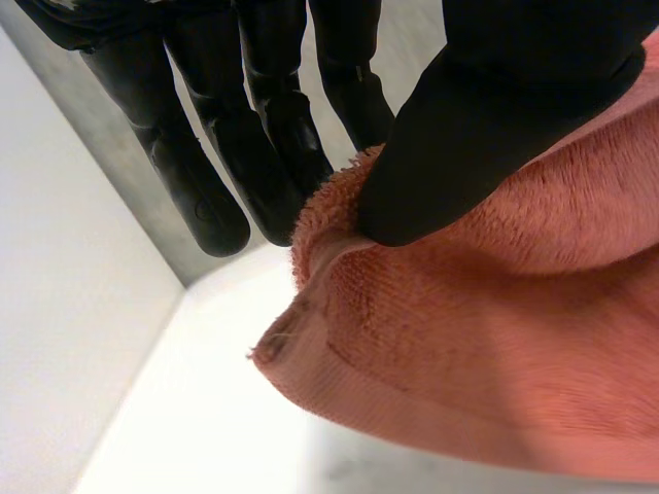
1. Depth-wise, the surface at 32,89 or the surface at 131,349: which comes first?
the surface at 131,349
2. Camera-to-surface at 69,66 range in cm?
65 centimeters
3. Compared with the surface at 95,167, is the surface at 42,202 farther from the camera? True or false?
false
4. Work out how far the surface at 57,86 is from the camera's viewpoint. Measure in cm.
66 centimeters
